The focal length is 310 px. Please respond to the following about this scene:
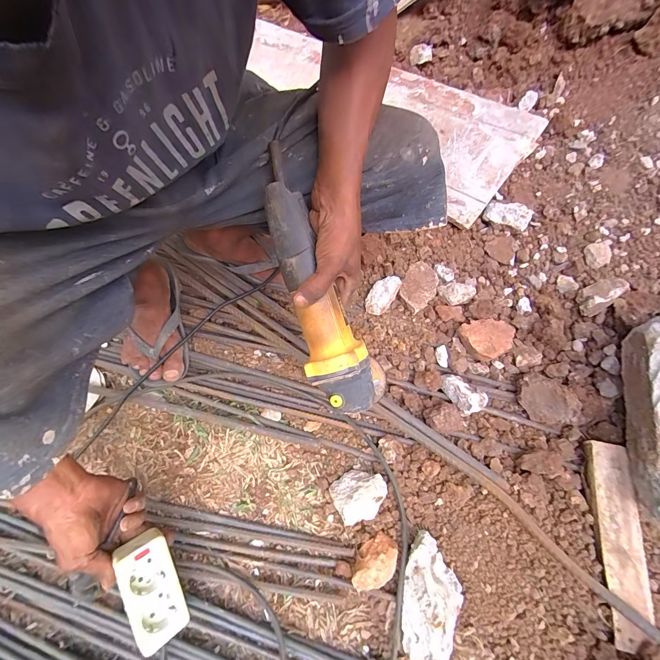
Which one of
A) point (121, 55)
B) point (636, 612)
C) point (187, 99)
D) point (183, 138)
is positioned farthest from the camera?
point (636, 612)

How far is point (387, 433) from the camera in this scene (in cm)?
52.9

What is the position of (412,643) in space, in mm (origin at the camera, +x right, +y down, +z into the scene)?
(105, 399, 399)

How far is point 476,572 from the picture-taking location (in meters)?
0.432

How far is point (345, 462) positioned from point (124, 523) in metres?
0.300

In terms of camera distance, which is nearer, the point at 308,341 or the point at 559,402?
the point at 308,341

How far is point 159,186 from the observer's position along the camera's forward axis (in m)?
0.295

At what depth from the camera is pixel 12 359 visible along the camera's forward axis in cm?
21.1

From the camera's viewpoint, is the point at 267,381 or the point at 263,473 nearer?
the point at 263,473

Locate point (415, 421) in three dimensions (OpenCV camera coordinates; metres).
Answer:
(0.134, 0.144, 0.492)

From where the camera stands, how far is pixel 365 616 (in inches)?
16.84

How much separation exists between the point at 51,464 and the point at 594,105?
1.019 metres

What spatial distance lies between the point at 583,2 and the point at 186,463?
3.787ft

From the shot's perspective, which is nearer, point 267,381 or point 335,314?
point 335,314

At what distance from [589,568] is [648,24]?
3.161 ft

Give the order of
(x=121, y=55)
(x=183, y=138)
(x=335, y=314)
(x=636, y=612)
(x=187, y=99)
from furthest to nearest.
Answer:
(x=636, y=612) → (x=335, y=314) → (x=183, y=138) → (x=187, y=99) → (x=121, y=55)

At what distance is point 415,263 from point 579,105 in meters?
0.486

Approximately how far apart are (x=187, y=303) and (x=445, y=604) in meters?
0.618

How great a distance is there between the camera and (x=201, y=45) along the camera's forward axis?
221mm

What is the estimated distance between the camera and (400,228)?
405 mm

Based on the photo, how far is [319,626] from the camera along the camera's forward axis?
41.4cm

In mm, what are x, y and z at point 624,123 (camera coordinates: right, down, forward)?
(577, -404, 615)

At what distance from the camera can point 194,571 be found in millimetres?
432
